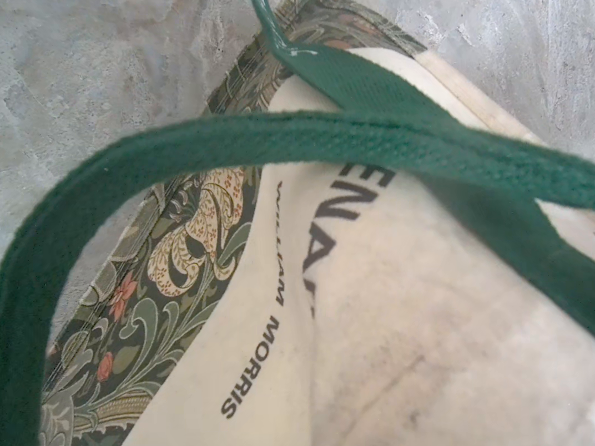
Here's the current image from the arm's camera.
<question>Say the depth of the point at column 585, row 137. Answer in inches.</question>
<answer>It's roughly 16.4 in from the lens.</answer>
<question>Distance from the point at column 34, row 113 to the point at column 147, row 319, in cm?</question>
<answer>Roughly 18.6 cm.</answer>
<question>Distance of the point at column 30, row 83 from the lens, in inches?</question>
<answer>Approximately 11.1 in.</answer>
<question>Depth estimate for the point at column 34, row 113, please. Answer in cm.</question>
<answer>Roughly 28.3 cm.</answer>
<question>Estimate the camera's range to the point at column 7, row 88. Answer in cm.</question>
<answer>The point at column 7, row 88 sits about 27.9 cm away.</answer>
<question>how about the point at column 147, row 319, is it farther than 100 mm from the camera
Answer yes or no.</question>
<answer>Yes</answer>
